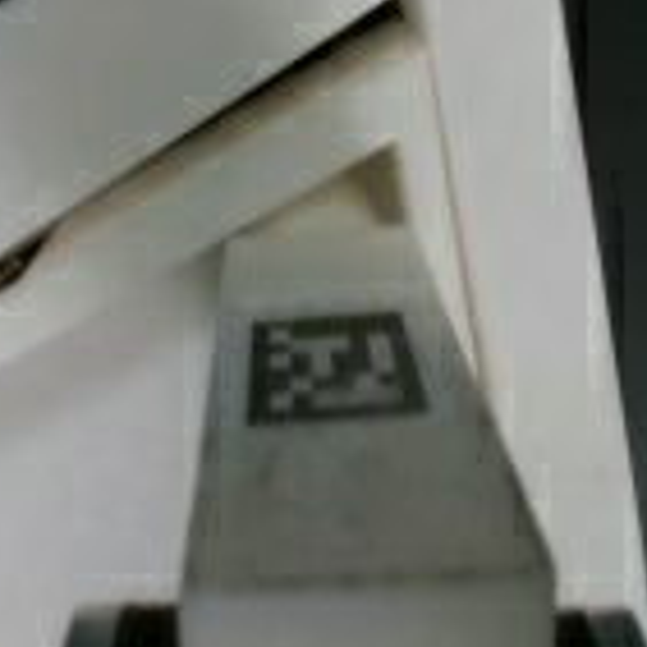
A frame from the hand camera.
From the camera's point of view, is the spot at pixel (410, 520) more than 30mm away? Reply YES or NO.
YES
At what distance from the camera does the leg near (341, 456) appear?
71mm
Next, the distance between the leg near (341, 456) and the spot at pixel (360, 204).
54mm
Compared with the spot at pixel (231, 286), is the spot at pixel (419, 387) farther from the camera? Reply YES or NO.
NO
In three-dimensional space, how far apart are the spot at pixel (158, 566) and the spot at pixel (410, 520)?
105mm
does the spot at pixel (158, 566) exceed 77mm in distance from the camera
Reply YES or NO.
YES
